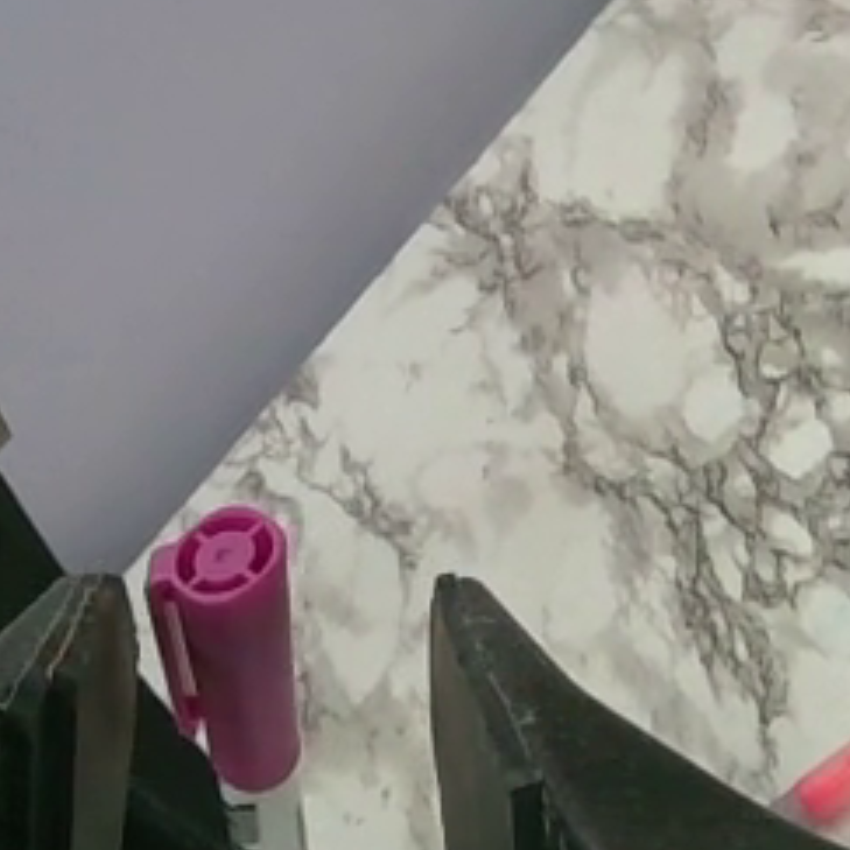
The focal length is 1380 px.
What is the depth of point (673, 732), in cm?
42.1
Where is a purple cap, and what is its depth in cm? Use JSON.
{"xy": [215, 578], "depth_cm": 13.9}
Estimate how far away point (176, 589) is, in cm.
14.1
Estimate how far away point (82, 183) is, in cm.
67.9
